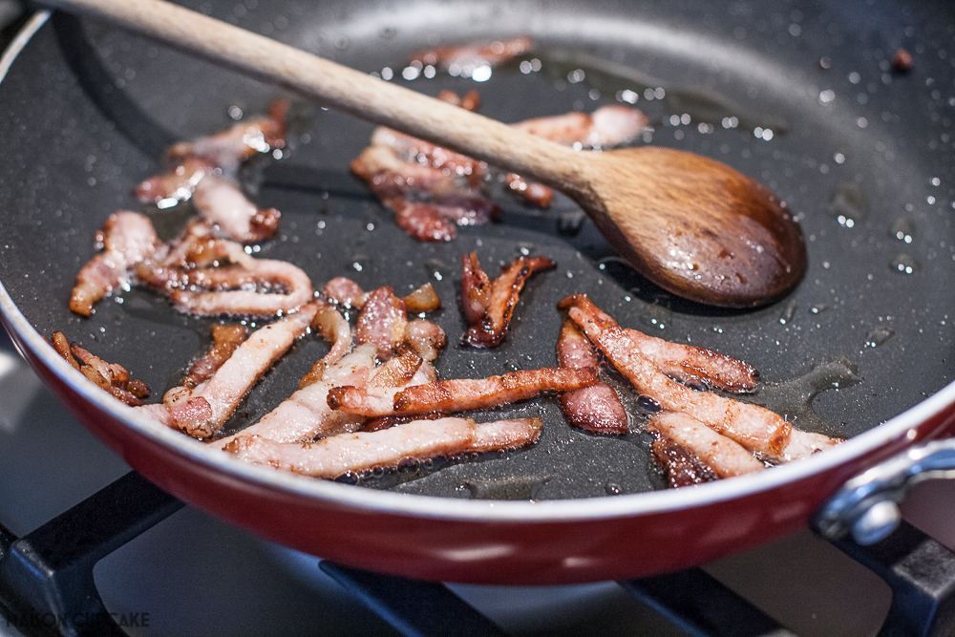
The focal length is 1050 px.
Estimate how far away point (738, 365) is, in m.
0.267
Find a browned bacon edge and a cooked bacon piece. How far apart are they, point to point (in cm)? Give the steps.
Browned bacon edge: pixel (464, 392), depth ≈ 25.4 cm
Cooked bacon piece: pixel (386, 444), depth ≈ 24.3 cm
Gap in the image plane ≈ 2.1 cm
Depth gap = 25.4 - 24.3 = 1.1 cm
Total distance = sqrt(gap in the image plane^2 + depth gap^2) = sqrt(2.1^2 + 1.1^2) = 2.4 cm
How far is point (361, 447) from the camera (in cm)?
24.2
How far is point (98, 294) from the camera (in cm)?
28.6
